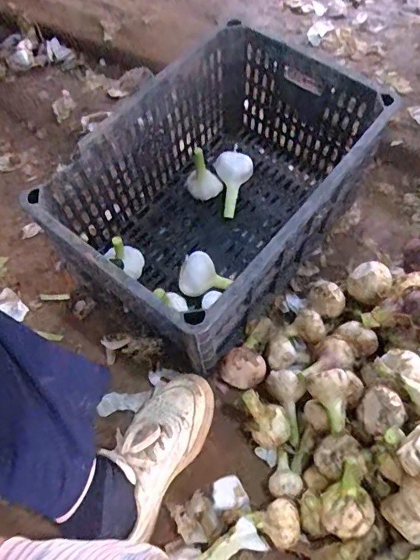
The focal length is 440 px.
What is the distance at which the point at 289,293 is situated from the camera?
2.390ft

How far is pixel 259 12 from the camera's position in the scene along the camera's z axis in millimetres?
1012

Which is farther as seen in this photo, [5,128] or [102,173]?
[5,128]

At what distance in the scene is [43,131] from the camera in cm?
94.0

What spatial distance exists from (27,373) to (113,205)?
1.186 ft

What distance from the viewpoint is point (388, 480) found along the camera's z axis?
1.736 ft

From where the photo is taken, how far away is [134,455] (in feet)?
1.646

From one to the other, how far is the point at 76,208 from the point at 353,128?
44.0 cm

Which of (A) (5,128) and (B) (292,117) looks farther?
(A) (5,128)

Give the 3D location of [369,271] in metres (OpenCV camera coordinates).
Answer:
(0.239, -0.012, 0.662)

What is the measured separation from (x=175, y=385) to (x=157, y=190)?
36.8 cm

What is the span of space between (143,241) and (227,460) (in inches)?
14.90

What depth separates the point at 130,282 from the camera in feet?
1.646

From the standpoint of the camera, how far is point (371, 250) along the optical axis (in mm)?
766

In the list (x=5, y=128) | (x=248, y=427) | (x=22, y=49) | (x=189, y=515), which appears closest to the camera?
(x=189, y=515)

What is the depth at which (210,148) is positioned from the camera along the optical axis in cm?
85.4

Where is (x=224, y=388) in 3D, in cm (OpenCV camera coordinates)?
(2.1, 16.1, 65.5)

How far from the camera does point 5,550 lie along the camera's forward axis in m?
0.258

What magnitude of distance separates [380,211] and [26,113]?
763mm

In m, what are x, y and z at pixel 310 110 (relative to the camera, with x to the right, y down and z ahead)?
(0.166, -0.278, 0.723)

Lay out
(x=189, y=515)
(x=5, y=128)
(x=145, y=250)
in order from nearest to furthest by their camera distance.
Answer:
1. (x=189, y=515)
2. (x=145, y=250)
3. (x=5, y=128)

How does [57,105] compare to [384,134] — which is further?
[57,105]

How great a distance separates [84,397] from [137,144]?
0.395m
